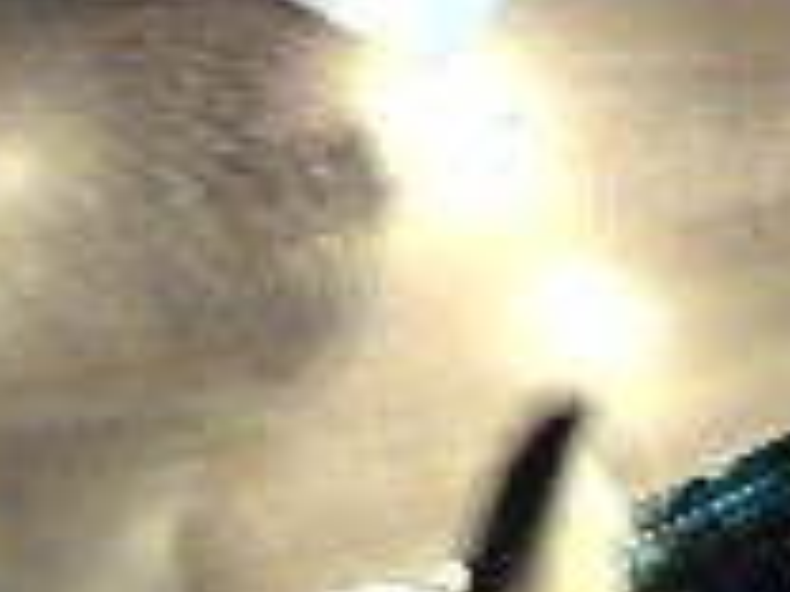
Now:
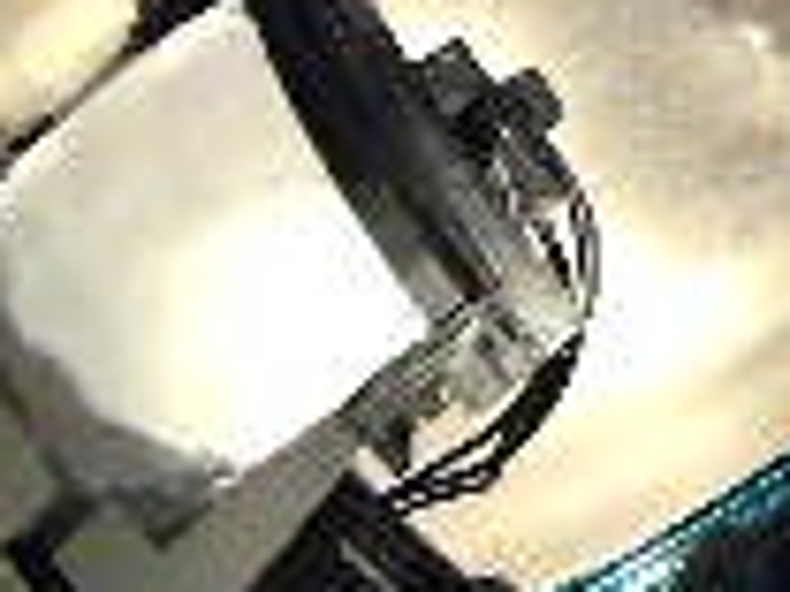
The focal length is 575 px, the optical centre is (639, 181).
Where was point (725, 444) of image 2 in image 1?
[746, 403]
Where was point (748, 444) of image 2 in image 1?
[768, 408]
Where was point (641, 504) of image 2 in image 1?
[656, 453]
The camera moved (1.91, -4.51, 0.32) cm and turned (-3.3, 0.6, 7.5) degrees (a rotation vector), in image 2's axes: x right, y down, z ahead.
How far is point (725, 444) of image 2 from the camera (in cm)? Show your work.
In image 1: (746, 403)
Lens distortion: too large to triangulate
Depth by eye: about 26.4 cm
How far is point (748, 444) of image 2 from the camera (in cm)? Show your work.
In image 1: (768, 408)
Lens distortion: too large to triangulate
Depth by eye: about 27.3 cm
